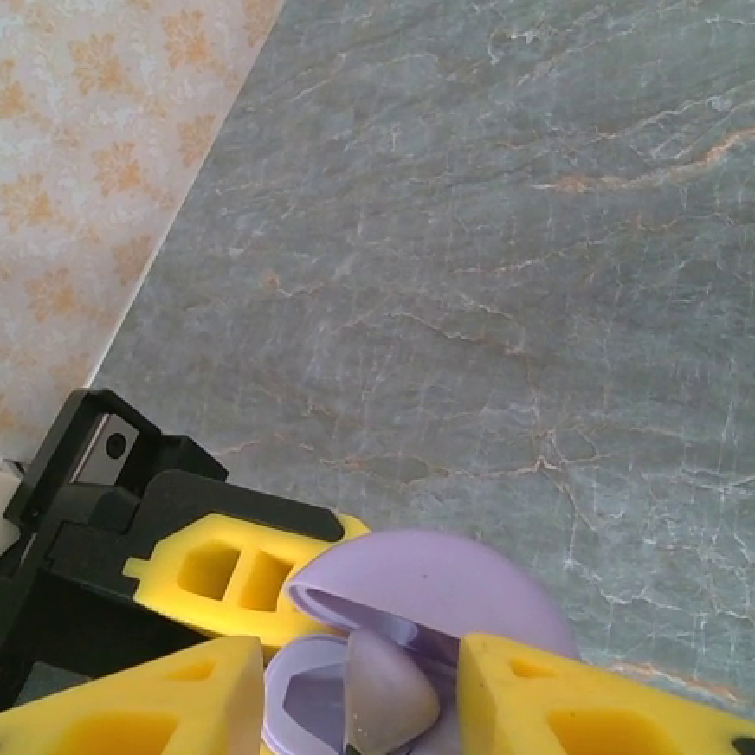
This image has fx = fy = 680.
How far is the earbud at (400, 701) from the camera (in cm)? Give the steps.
Actual size ≈ 1.4 cm
Edge pixels: (343, 701), (438, 701)
Apparent size = 438 - 343 = 95 px
Depth = focal length × actual size / apparent size = 680 × 1.4 / 95 = 10.0 cm
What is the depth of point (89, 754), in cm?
7.1
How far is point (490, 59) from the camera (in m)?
0.453
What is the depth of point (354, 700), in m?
0.098
